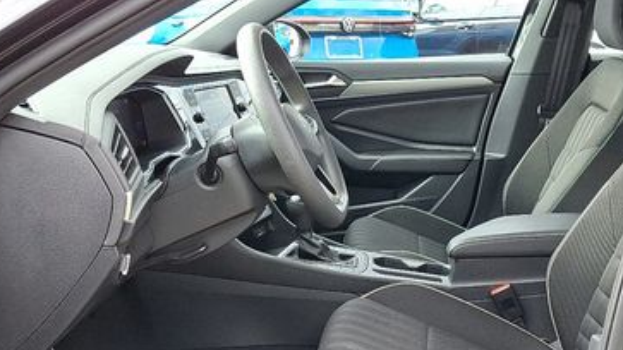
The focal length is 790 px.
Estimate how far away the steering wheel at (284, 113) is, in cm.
134.4
